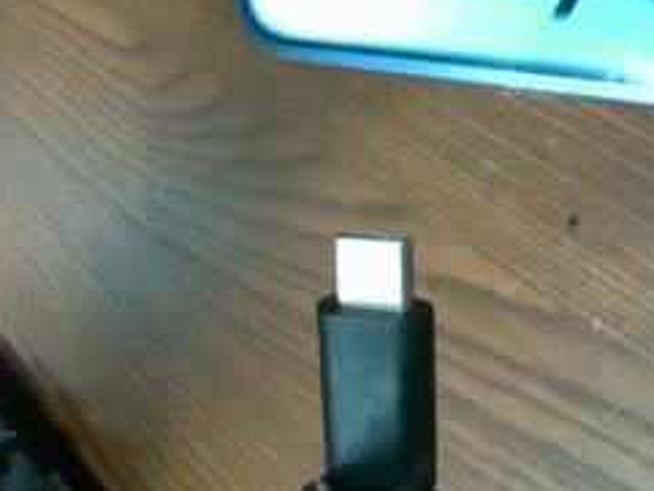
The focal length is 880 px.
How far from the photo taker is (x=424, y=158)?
0.31 meters

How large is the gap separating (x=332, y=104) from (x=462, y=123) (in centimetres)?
6.4

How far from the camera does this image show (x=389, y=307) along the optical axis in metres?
0.09

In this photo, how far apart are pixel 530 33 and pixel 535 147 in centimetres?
20.0

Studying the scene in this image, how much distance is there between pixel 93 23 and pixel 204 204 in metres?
0.14

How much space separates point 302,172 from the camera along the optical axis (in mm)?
357

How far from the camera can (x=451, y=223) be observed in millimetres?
306

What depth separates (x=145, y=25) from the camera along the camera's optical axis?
432 mm

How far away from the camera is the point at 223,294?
0.39m

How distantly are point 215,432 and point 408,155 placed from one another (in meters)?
0.16

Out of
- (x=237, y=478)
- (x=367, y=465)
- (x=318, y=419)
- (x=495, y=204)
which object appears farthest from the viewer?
(x=237, y=478)

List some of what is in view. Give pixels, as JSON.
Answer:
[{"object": "long thin black charger cable", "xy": [373, 378]}]

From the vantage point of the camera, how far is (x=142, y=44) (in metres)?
0.43

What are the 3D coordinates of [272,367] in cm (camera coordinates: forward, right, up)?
(36.7, -2.1, -5.0)

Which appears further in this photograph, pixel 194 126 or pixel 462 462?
pixel 194 126

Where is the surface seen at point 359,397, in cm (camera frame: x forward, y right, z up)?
(9.2, 0.4, -1.6)

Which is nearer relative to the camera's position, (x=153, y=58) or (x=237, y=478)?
(x=237, y=478)

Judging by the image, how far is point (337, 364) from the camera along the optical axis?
93mm
